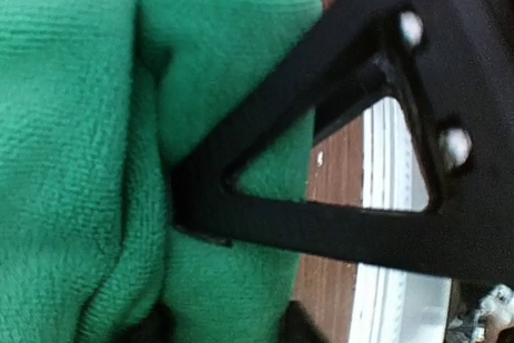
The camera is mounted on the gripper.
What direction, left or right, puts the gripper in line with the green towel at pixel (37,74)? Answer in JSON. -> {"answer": "left"}
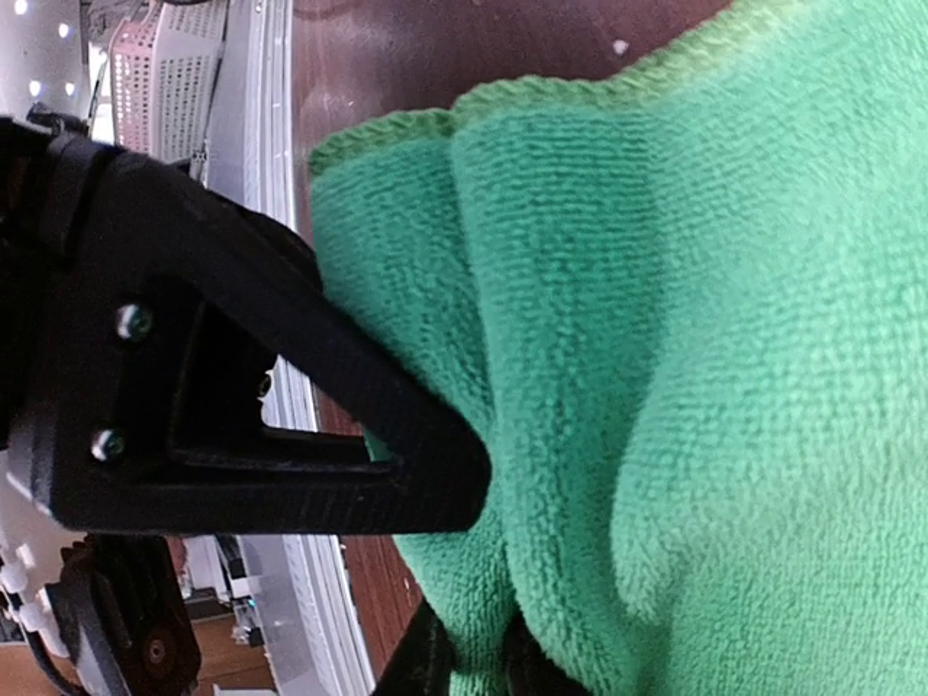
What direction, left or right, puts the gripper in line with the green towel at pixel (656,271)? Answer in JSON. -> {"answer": "right"}
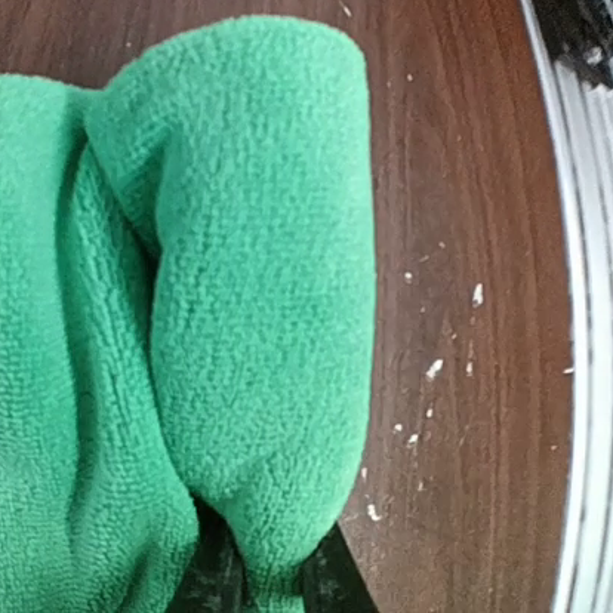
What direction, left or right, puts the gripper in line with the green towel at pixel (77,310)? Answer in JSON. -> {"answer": "left"}
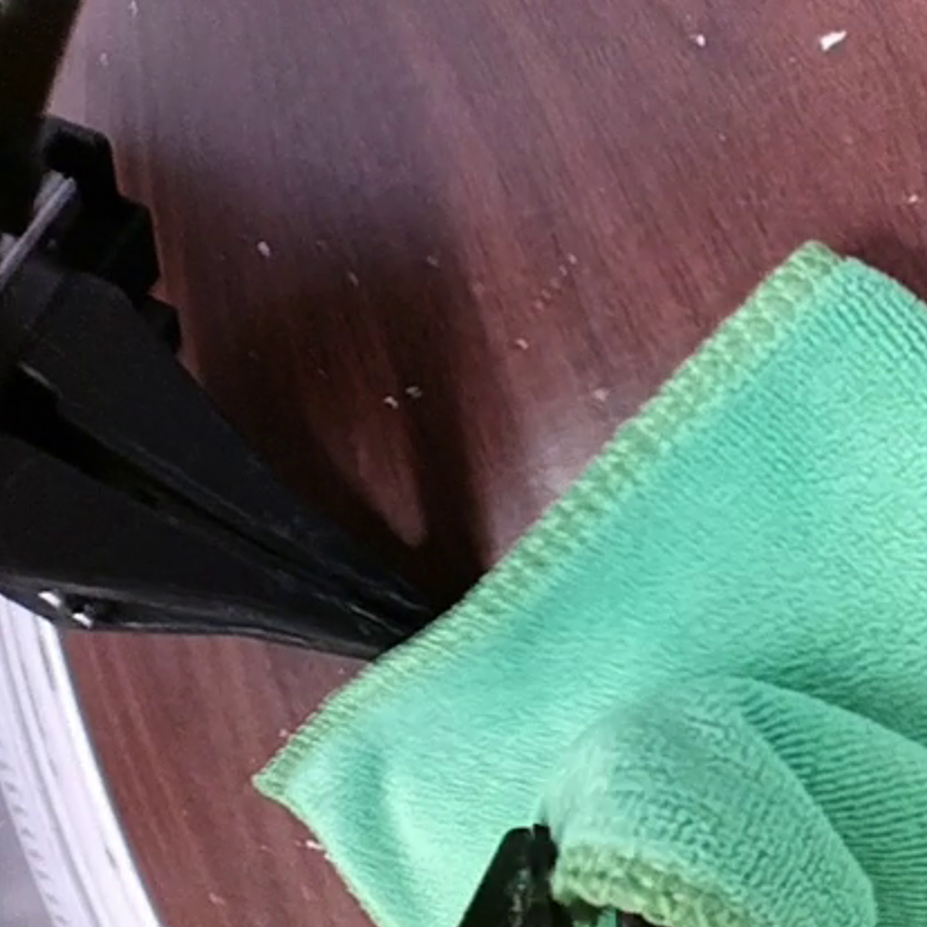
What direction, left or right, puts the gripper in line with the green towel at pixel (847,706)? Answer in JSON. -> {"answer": "right"}
